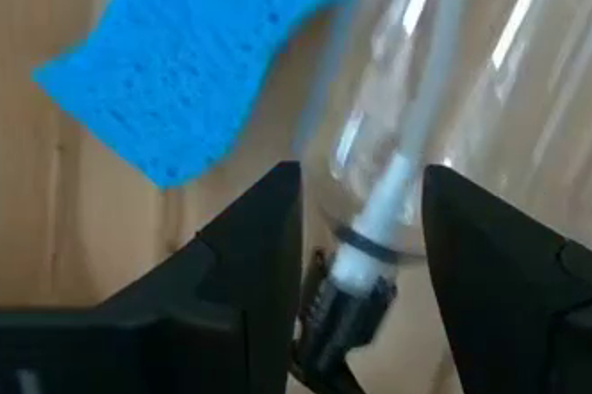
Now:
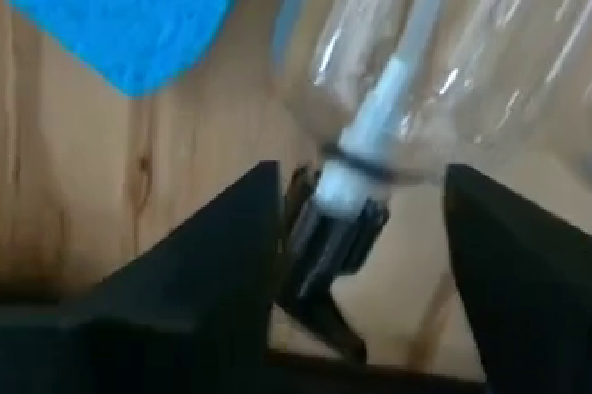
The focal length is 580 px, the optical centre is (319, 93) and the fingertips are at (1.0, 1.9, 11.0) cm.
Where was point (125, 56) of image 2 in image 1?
[159, 153]
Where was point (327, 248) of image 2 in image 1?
[342, 322]
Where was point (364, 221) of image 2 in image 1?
[375, 298]
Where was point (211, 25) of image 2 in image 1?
[234, 126]
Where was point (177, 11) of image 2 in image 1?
[206, 114]
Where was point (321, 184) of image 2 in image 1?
[337, 263]
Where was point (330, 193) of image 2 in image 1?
[345, 271]
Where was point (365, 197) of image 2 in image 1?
[376, 275]
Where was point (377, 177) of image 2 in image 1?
[385, 257]
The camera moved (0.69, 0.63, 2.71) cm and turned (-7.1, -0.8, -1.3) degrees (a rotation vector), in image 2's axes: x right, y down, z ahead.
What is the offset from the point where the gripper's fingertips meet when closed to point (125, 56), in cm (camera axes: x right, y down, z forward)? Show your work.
Match in image 1: (159, 153)
Lens distortion: small
Corrected for the turn = (159, 153) rotated by (7.1, 0.8, 1.3) degrees = (168, 77)
Disparity in x = 168 - 125 = 43 px
Pixels from centre = 168 - 319 = -151 px
Depth = (focal length · move right - pixels from centre · move ahead) / disparity = (580 · 0.69 - (-151) · 2.71) / 43 = (400.2 - (-409.21)) / 43 = 809.41 / 43 = 18.8 cm
Right of the camera = (x - centre x) · depth / focal length = (125 - 319) · 18.8 / 580 = -6.3 cm
Down from the camera = (y - centre y) · depth / focal length = (56 - 93) · 18.8 / 580 = -1.2 cm
From the fingertips = (right, down, depth) - fingertips = (-6.3, -1.2, 18.8) - (1.0, 1.9, 11.0) = (-7.3, -3.1, 7.8) cm
Between the fingers? no
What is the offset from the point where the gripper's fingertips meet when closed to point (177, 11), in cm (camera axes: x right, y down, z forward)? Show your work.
Match in image 1: (206, 114)
Lens distortion: small
Corrected for the turn = (206, 114) rotated by (7.1, 0.8, 1.3) degrees = (214, 40)
Disparity in x = 214 - 177 = 37 px
Pixels from centre = 214 - 319 = -105 px
Depth = (focal length · move right - pixels from centre · move ahead) / disparity = (580 · 0.69 - (-105) · 2.71) / 37 = (400.2 - (-284.55)) / 37 = 684.75 / 37 = 18.5 cm
Right of the camera = (x - centre x) · depth / focal length = (177 - 319) · 18.5 / 580 = -4.5 cm
Down from the camera = (y - centre y) · depth / focal length = (11 - 93) · 18.5 / 580 = -2.6 cm
From the fingertips = (right, down, depth) - fingertips = (-4.5, -2.6, 18.5) - (1.0, 1.9, 11.0) = (-5.5, -4.5, 7.5) cm
Between the fingers? no
